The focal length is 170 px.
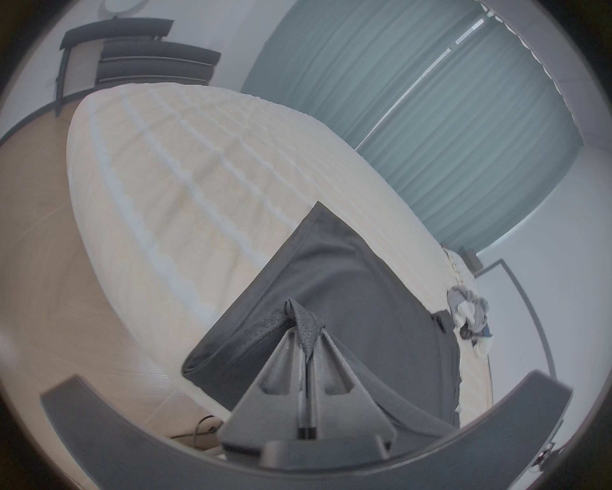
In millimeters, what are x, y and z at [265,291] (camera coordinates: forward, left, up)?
(150, 37, -43)

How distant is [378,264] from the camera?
0.30m

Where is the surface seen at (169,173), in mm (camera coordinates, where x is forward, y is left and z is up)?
(151, 160, 85)

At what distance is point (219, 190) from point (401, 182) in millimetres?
1656

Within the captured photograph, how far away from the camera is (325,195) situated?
342 mm

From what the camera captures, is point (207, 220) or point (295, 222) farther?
point (295, 222)

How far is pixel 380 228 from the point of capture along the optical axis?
16.89 inches

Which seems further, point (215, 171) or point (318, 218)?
point (318, 218)

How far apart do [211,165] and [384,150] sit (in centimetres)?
160.2

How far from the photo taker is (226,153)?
9.02 inches

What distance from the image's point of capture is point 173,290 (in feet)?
0.35

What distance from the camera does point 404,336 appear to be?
222 millimetres

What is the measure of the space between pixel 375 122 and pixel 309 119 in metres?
0.76

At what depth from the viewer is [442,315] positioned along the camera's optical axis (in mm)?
362

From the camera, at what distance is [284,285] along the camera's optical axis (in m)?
0.16

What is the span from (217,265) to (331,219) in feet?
0.66

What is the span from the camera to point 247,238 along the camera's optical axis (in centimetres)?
17.4

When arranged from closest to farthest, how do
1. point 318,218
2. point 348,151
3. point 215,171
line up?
point 215,171
point 318,218
point 348,151

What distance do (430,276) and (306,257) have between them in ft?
1.84

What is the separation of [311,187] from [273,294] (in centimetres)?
24.3

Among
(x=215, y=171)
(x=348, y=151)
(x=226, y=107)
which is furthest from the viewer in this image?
(x=348, y=151)

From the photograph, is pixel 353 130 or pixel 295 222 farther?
pixel 353 130

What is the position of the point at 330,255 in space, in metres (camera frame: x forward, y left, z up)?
(0.225, -0.035, -0.014)
